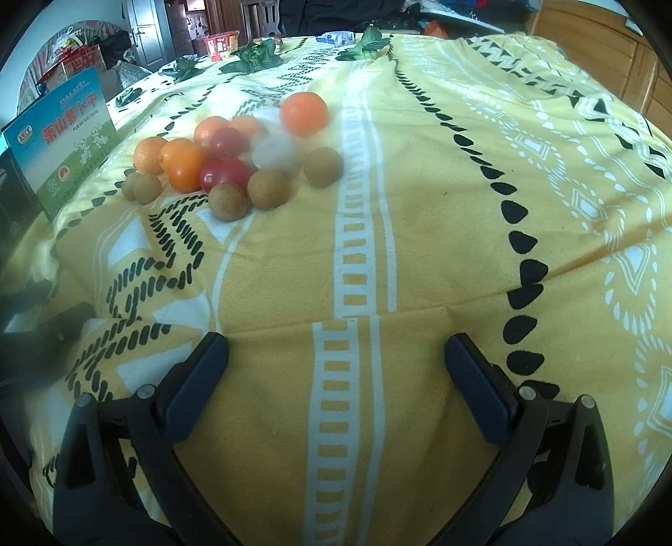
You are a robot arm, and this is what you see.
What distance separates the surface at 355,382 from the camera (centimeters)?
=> About 8.1 centimeters from the camera.
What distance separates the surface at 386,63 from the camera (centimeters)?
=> About 35.0 centimeters from the camera.
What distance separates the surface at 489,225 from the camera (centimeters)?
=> About 10.6 centimeters from the camera.
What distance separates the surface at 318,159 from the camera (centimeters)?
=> About 14.3 centimeters from the camera.
